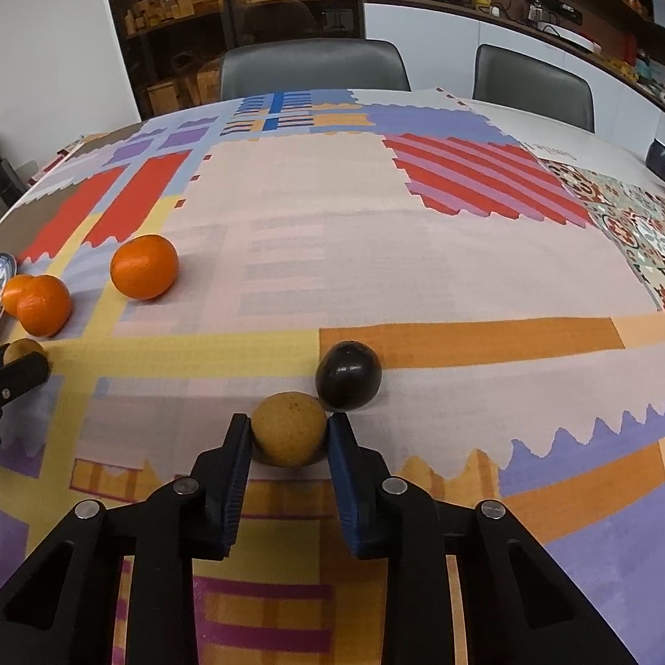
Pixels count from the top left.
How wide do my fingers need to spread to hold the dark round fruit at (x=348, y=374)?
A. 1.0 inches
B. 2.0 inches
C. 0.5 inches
A. 1.0 inches
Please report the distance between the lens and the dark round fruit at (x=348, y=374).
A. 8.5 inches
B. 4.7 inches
B. 4.7 inches
